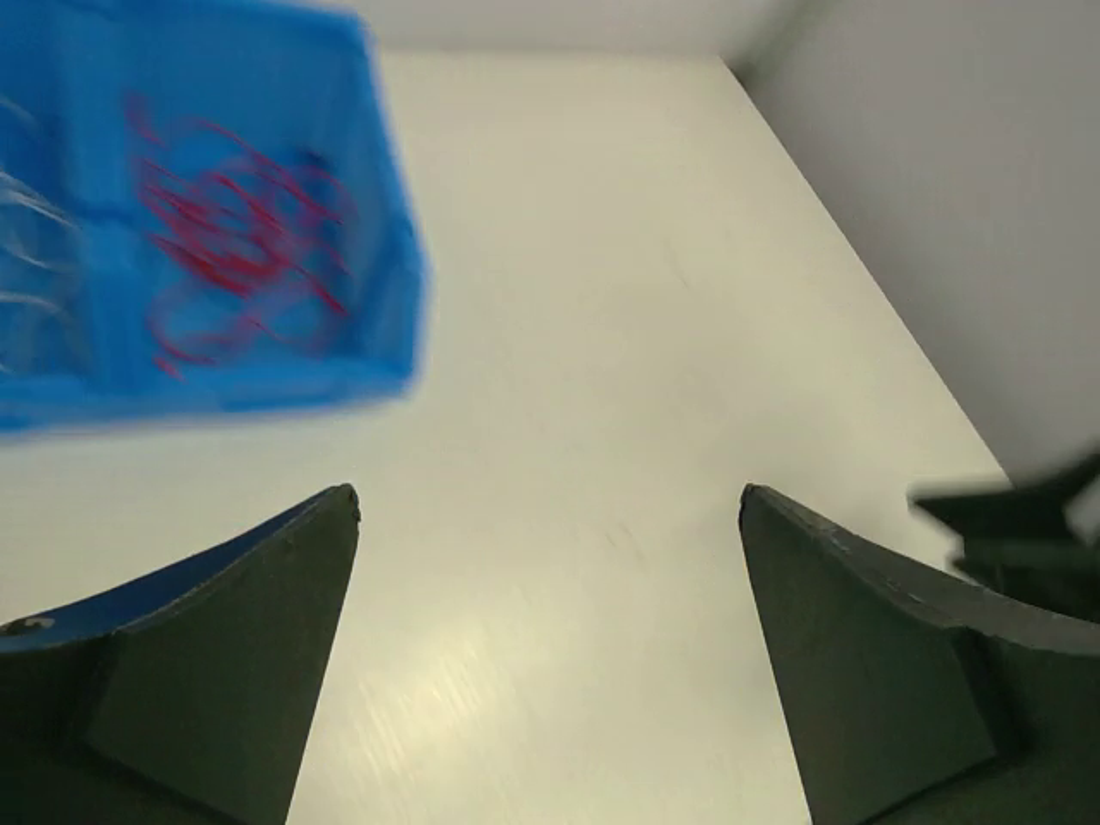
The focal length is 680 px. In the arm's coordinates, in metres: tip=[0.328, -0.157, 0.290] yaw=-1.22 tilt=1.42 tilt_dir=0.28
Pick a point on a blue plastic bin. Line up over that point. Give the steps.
Blue plastic bin: pixel (277, 73)
Spot straight below the gripper: (336, 677)
Offset right in the picture ≈ -0.109 m
Offset up in the picture ≈ 0.362 m
Picture right, in the arm's axes = (cos(yaw), sin(yaw)) = (cos(-1.22), sin(-1.22)) = (0.344, -0.939)
Picture up, in the arm's axes = (-sin(yaw), cos(yaw)) = (0.939, 0.344)
Move = offset right × picture right + offset up × picture up = -0.109 × (0.344, -0.939) + 0.362 × (0.939, 0.344) = (0.302, 0.227) m
Goal = tip + move = (0.328, -0.157) + (0.302, 0.227) = (0.630, 0.070) m
Distance to move = √(0.302² + 0.227²) = 0.378 m
Lined up before the move (within 0.02 m)? 0.378 ≥ 0.02, so no
